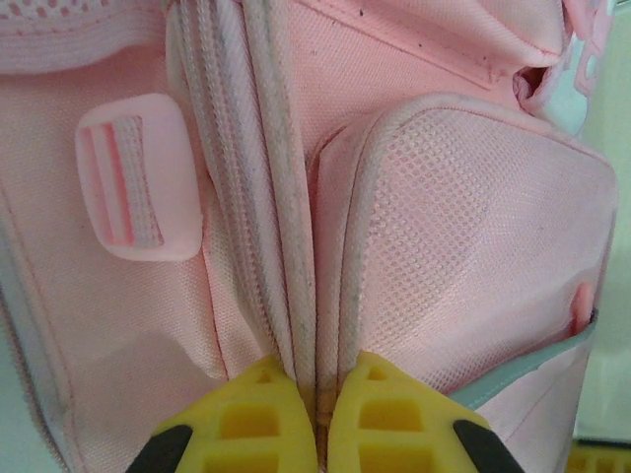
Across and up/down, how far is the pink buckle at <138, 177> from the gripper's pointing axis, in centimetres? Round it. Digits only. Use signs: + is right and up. -4, 4
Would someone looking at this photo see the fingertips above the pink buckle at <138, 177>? no
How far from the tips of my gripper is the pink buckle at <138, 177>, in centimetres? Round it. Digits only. 7
